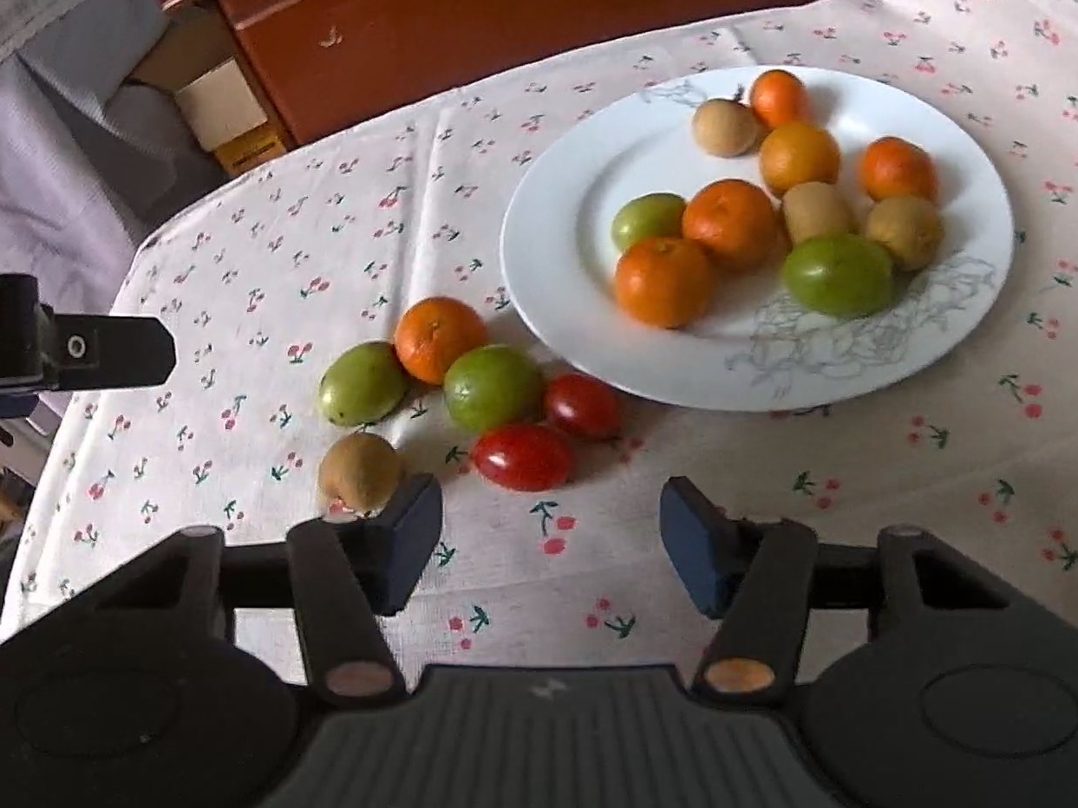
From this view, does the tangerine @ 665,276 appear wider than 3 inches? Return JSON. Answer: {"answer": false}
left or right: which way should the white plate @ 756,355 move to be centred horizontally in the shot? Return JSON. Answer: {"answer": "left"}
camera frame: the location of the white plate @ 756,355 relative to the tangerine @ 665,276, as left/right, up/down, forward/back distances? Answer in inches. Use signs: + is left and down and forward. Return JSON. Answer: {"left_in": -1.1, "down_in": 1.0, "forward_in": -0.4}
